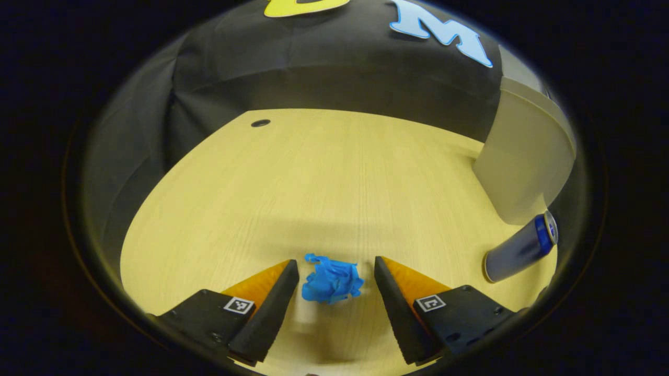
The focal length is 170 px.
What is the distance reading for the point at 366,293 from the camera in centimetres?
13.9

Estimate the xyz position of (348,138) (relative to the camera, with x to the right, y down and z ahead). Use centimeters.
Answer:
(3.1, -13.9, 35.6)

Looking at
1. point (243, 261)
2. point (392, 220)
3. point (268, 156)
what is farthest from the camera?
point (268, 156)

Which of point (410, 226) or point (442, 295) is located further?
point (410, 226)

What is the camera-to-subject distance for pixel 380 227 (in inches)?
7.83

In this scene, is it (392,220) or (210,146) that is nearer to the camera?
(392,220)

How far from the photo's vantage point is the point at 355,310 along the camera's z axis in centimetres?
12.4

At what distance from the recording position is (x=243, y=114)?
484 mm

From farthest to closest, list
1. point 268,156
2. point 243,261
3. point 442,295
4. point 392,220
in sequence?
1. point 268,156
2. point 392,220
3. point 243,261
4. point 442,295

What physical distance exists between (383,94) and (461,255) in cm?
52.1

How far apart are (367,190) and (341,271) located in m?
0.141

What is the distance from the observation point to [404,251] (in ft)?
0.577

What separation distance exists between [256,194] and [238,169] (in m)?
0.087

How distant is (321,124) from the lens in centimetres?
40.2

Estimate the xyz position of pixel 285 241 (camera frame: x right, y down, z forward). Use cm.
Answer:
(-5.8, 6.4, 17.9)

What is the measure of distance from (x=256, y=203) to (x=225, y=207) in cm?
5.0

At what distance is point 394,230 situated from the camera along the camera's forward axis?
0.647 feet

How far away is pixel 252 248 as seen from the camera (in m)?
0.168

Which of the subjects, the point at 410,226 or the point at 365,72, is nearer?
the point at 410,226

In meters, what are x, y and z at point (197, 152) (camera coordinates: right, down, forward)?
(-0.348, -0.116, 0.304)

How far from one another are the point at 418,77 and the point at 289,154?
43.6 cm

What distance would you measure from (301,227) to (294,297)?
94mm

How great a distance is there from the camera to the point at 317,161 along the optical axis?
28.7 centimetres
